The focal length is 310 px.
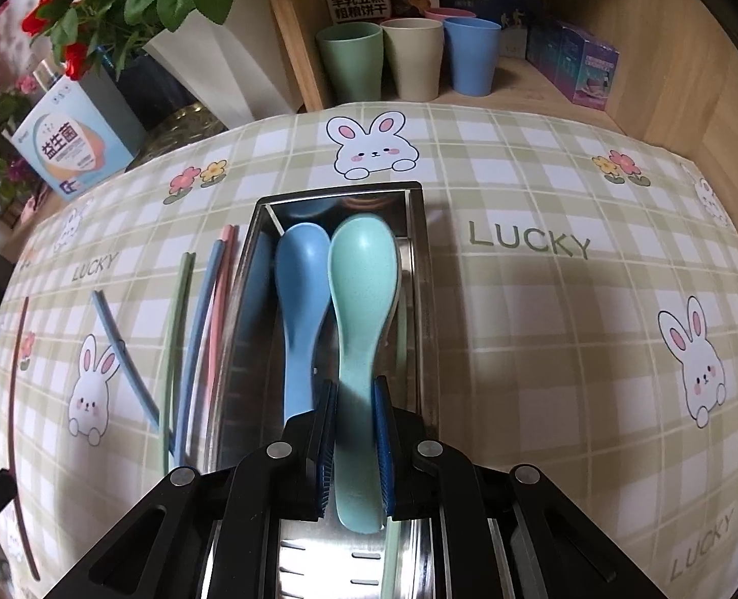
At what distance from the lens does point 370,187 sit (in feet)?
0.55

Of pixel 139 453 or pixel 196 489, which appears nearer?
pixel 196 489

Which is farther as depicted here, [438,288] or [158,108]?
[158,108]

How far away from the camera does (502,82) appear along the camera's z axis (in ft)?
1.13

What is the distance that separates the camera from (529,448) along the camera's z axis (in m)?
0.13

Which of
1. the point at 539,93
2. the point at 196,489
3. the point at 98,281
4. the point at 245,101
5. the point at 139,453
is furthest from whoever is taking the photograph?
the point at 539,93

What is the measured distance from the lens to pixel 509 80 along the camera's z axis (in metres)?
0.35

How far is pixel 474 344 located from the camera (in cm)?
15.7

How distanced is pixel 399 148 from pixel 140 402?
27.8 centimetres

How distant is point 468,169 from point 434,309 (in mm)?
151

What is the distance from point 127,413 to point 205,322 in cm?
9.1

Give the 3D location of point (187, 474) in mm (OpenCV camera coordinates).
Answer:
(-45, 44, 60)

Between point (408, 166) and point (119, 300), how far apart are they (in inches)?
10.57

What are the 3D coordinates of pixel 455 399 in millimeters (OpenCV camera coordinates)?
(43, 49, 144)

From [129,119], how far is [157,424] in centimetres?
52.7

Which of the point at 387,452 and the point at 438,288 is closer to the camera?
the point at 387,452

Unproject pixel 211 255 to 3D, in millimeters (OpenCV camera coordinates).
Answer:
(-106, -31, 194)

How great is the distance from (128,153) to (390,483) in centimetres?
59.6

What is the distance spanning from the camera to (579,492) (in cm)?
10.9

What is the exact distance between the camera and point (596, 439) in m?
0.12

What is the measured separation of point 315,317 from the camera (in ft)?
0.53

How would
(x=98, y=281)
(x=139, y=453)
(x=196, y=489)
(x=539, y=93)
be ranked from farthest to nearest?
(x=539, y=93) → (x=98, y=281) → (x=139, y=453) → (x=196, y=489)

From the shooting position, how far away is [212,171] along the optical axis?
0.882ft
